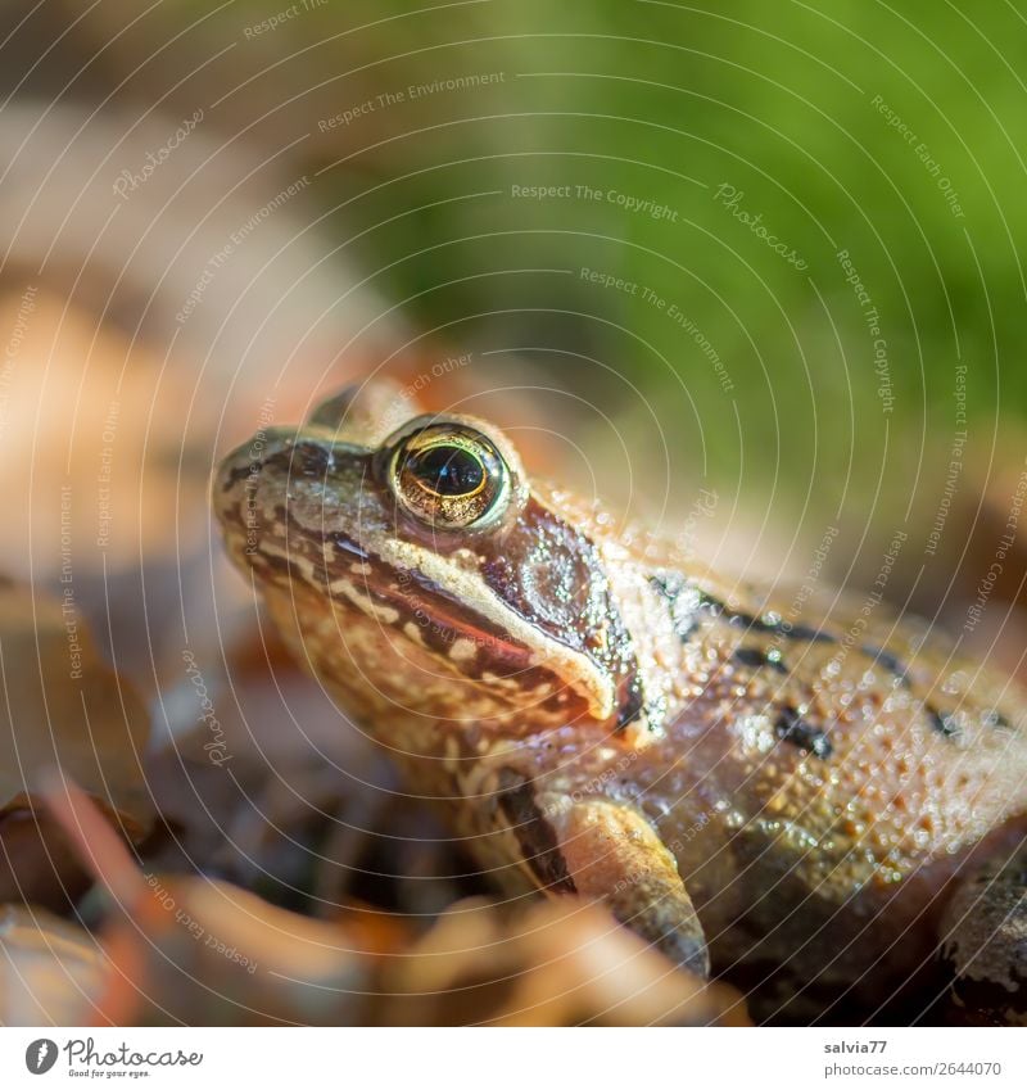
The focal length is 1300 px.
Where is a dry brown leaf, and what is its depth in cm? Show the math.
Position in the image: (543, 975)
Endpoints: (389, 964), (741, 998)
Size in pixels = sqrt((741 - 389)^2 + (998 - 964)^2) = 354 px
Real size ≈ 1.6 cm
Distance from the camera = focal length * real size / size in pixels = 1300 * 1.6 / 354 = 5.9 cm
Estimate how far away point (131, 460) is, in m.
0.058
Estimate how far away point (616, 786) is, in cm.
6.2
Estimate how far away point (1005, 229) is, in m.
0.067
